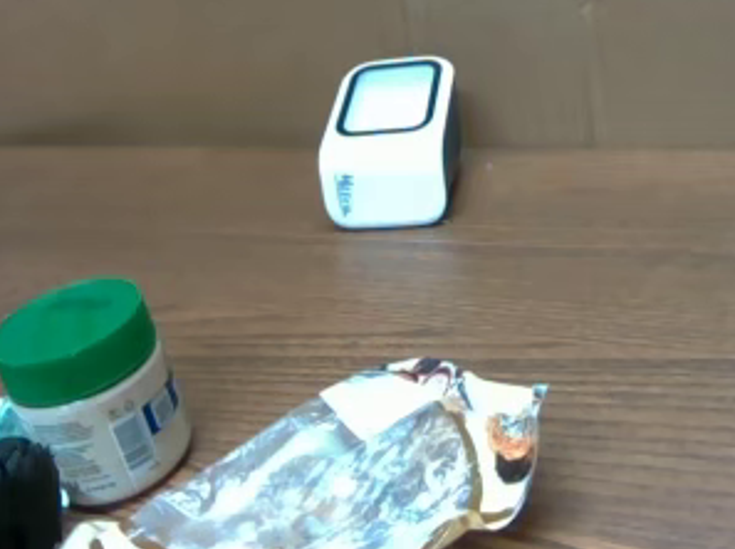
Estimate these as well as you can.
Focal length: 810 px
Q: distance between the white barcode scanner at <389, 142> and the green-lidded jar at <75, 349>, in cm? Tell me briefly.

roughly 26.8 cm

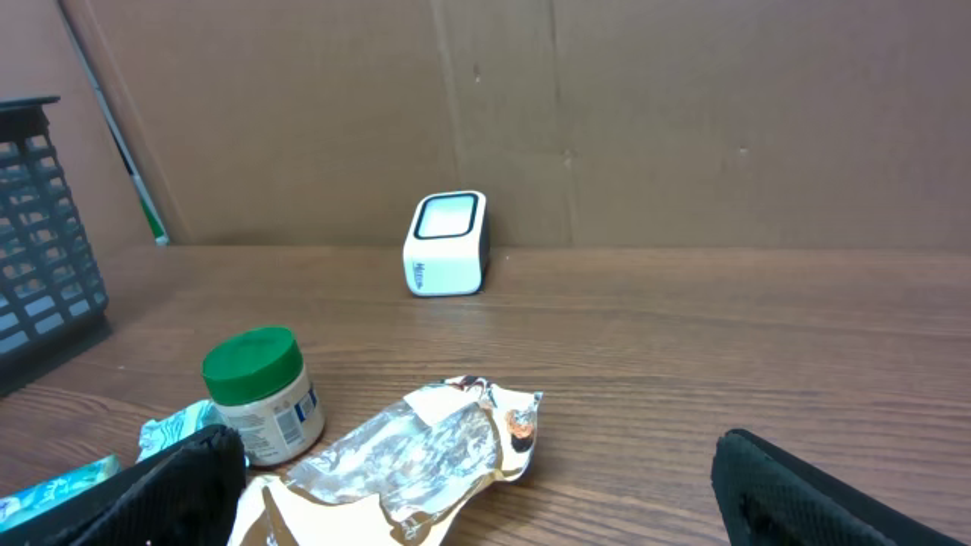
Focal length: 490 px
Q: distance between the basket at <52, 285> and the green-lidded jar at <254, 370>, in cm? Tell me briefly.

roughly 38.3 cm

